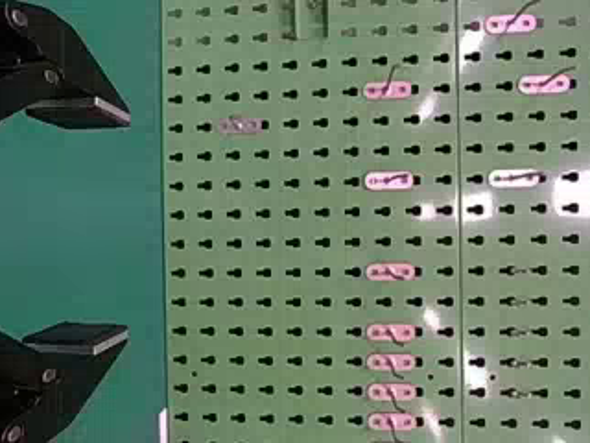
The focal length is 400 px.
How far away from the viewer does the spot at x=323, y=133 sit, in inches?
It's 28.2 in away.
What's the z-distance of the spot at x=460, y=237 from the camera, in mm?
Approximately 690 mm.
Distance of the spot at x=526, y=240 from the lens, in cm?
The spot at x=526, y=240 sits about 68.0 cm away.
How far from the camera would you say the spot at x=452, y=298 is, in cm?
It's roughly 69.2 cm from the lens.
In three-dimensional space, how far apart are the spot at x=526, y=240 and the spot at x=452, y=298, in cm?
~16.0 cm
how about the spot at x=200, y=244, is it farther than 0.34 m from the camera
yes
